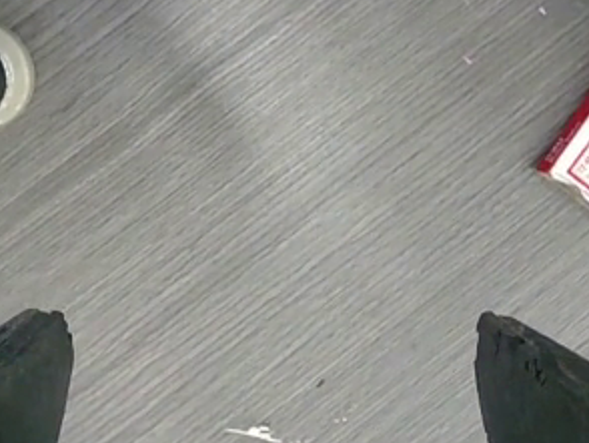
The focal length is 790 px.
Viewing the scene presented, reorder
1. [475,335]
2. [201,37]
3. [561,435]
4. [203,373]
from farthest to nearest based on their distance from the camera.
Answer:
[475,335] > [203,373] > [201,37] > [561,435]

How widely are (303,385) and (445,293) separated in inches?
2.69

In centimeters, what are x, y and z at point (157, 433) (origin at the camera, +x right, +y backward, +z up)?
(-5.4, -30.9, -8.4)

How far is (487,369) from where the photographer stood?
5.49 inches

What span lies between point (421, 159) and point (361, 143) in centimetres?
2.5

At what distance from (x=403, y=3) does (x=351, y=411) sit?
0.534 ft

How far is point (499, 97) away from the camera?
30.3 centimetres

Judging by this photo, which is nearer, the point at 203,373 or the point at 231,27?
the point at 231,27

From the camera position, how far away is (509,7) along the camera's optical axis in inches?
11.61

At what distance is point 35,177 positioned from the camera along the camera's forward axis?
0.275m

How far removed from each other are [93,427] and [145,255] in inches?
2.84

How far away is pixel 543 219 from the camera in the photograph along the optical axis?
0.320 meters

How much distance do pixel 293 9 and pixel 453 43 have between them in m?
0.062

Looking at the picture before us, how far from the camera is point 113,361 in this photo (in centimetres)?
29.8

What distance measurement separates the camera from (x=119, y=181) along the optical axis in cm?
28.1

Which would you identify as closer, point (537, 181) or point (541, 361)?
point (541, 361)

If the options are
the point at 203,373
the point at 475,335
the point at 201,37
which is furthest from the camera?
the point at 475,335

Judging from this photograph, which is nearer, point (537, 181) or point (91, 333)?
point (91, 333)

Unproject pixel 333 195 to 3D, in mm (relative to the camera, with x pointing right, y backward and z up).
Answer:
(15, -299, 10)

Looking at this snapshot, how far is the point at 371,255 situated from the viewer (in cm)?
30.8

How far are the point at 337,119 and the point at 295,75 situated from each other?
0.023 meters

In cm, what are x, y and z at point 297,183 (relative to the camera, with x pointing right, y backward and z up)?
(0.1, -29.5, 1.4)

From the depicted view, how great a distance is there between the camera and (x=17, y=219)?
0.910 ft
